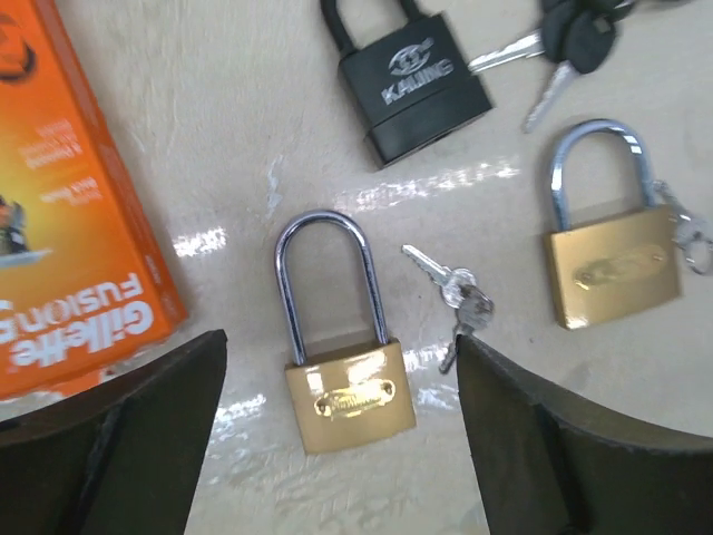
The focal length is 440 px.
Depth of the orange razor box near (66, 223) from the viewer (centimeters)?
Looks like 17.4 cm.

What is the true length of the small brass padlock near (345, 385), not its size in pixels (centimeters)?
Roughly 11.4 cm at its longest.

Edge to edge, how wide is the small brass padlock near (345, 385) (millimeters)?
Looks like 46 mm.

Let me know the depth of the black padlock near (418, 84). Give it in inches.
Looks like 7.2 in.

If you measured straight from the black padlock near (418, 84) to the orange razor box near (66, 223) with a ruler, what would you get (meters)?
It comes to 0.155 m.

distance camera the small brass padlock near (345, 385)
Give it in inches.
Approximately 8.0 in.

